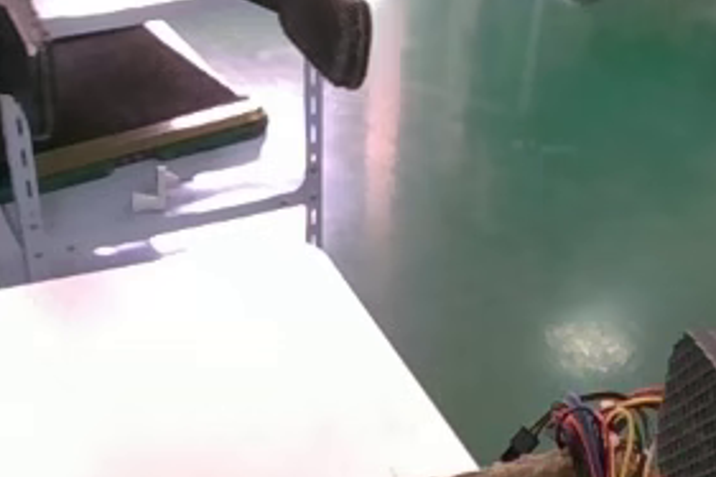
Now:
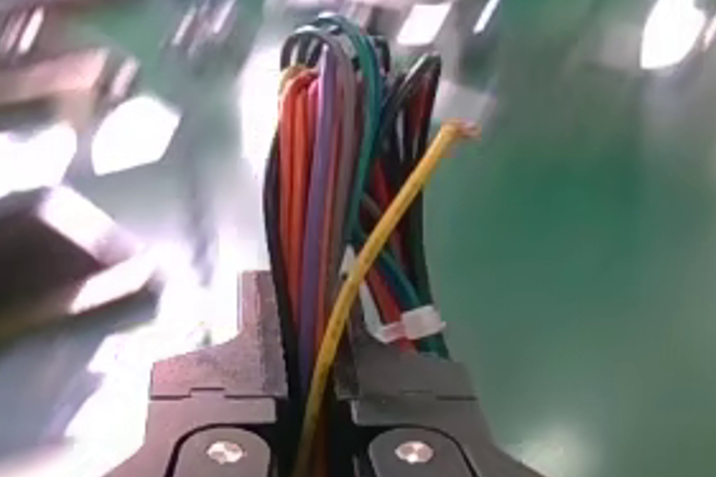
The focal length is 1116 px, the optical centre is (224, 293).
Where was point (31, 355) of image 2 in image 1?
[135, 179]
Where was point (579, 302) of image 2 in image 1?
[661, 175]
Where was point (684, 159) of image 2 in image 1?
out of view
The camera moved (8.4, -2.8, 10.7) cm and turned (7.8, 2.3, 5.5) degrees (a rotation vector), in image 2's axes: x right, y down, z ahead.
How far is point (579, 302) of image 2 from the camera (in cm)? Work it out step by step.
Match in image 1: (661, 175)
Lens distortion: small
Corrected for the turn = (661, 175) rotated by (-7.8, -2.3, -5.5) degrees = (601, 289)
Disparity in x = 601 - 579 = 22 px
Pixels from centre = 601 - 224 = 377 px
Depth = (focal length × move right - pixels from centre × move ahead) / disparity = (1116 × 8.4 - 377 × 10.7) / 22 = (9374.4 - 4033.9) / 22 = 5340.5 / 22 = 242.8 cm
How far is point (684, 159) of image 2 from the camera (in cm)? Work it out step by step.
Match in image 1: out of view, so can't triangulate
Estimated depth ≈ 311.7 cm
